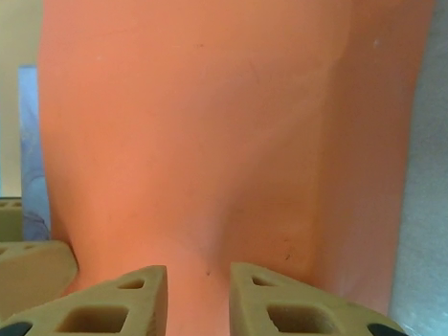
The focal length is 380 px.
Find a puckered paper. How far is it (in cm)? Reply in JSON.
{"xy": [210, 109], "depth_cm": 10.2}
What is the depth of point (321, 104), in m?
0.091
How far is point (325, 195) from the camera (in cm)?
9.5
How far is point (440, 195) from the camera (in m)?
0.123
